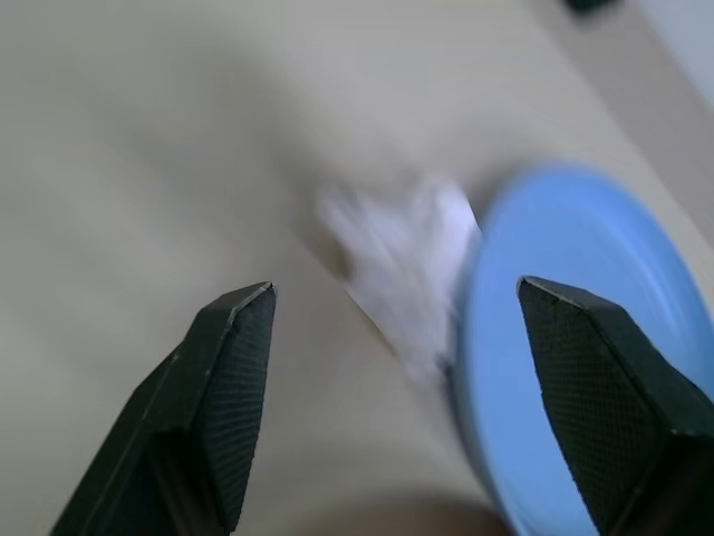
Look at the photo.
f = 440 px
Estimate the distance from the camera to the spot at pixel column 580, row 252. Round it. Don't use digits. twenty-five centimetres
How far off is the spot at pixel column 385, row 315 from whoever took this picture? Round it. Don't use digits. fifteen centimetres
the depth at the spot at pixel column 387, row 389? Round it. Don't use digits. sixteen centimetres
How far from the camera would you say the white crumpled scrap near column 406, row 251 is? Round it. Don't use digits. sixteen centimetres
